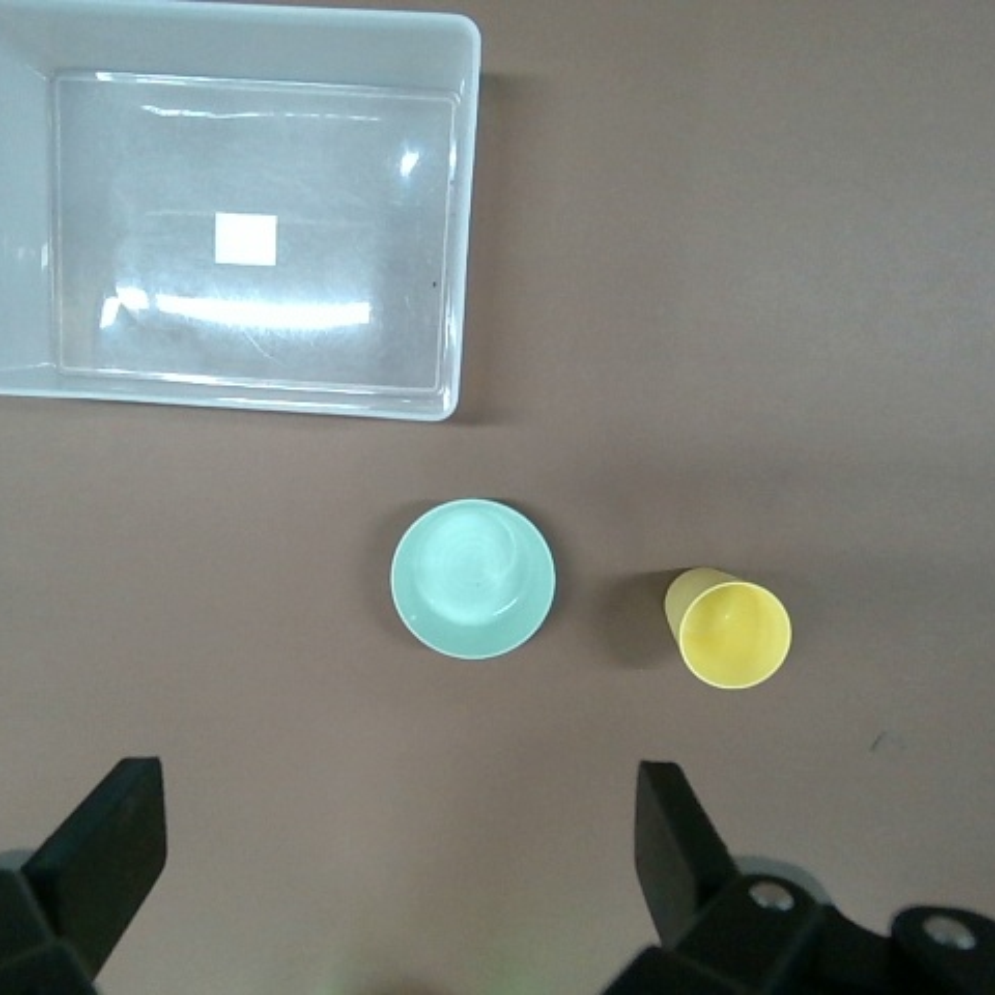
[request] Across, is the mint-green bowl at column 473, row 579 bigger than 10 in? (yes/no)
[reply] No.
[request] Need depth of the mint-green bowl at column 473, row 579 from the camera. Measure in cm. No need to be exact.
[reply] 63 cm.
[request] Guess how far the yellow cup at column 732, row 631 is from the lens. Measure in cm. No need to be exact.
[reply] 61 cm.
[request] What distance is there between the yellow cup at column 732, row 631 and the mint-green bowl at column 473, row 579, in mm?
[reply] 201 mm.
